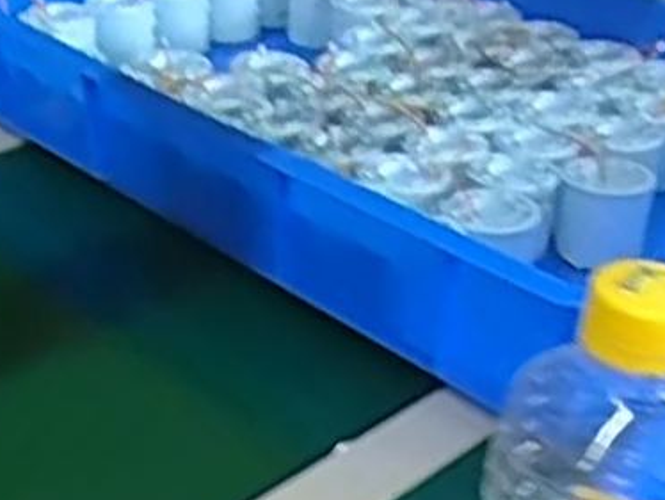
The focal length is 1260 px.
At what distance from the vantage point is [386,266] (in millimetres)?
651

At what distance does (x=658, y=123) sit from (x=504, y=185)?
13.6 cm

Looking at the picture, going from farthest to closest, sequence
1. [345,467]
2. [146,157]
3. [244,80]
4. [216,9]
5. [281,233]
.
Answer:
[216,9], [244,80], [146,157], [281,233], [345,467]

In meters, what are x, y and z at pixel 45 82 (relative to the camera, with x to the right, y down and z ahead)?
(-0.189, -0.110, 0.830)

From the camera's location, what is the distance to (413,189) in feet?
2.360

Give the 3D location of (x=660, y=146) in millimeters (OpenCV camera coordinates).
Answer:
(203, -64, 787)

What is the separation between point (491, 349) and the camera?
2.000 feet

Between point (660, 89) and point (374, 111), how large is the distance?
0.207m

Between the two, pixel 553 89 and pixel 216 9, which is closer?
pixel 553 89

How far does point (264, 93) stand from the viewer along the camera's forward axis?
2.766ft

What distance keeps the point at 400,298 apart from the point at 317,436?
10.7 centimetres

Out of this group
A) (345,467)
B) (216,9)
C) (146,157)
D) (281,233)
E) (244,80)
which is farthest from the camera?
(216,9)

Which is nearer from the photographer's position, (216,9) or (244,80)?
(244,80)

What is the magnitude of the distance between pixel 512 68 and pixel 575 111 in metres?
0.074

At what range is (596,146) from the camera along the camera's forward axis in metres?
0.791

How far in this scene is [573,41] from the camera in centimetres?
95.2

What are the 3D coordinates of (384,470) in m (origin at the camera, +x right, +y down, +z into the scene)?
(0.026, 0.109, 0.616)

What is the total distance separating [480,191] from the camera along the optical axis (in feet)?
2.373

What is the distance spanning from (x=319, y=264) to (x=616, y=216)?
0.181 metres

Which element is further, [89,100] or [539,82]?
[539,82]

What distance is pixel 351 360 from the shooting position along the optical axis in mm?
693

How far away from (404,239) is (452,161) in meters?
0.146

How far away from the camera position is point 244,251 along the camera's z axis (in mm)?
738
